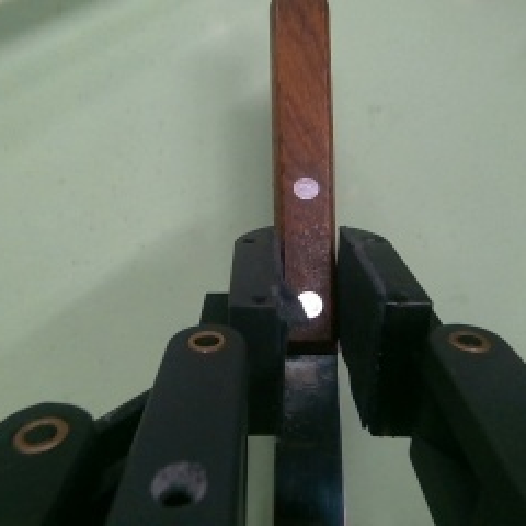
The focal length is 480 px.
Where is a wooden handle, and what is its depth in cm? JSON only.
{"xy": [301, 93], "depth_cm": 10.4}
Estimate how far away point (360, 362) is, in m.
0.083
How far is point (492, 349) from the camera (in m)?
0.071
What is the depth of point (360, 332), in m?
0.083
